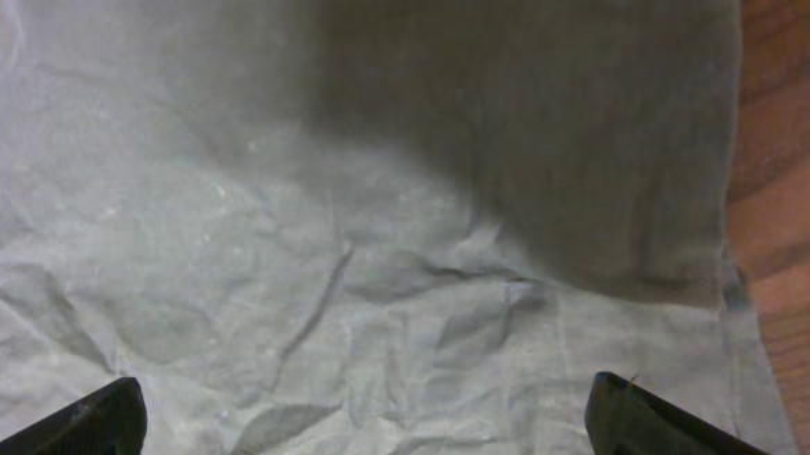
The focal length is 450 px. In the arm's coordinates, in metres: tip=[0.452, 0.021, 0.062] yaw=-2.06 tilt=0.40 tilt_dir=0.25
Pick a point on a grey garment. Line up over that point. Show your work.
Grey garment: pixel (336, 212)
Going straight down, the gripper lands at: (417, 318)
Offset right in the picture ≈ -0.031 m
Offset up in the picture ≈ 0.038 m
Picture right, in the arm's axes = (cos(yaw), sin(yaw)) = (cos(-2.06), sin(-2.06)) = (-0.470, -0.883)
Picture up, in the arm's axes = (-sin(yaw), cos(yaw)) = (0.883, -0.470)
Move = offset right * picture right + offset up * picture up = -0.031 * (-0.470, -0.883) + 0.038 * (0.883, -0.470) = (0.048, 0.010) m
Goal = tip + move = (0.452, 0.021) + (0.048, 0.010) = (0.500, 0.031) m
Length of the move = sqrt(0.048^2 + 0.010^2) = 0.049 m
Lined up to begin with (within 0.02 m)? 0.049 >= 0.02, so no
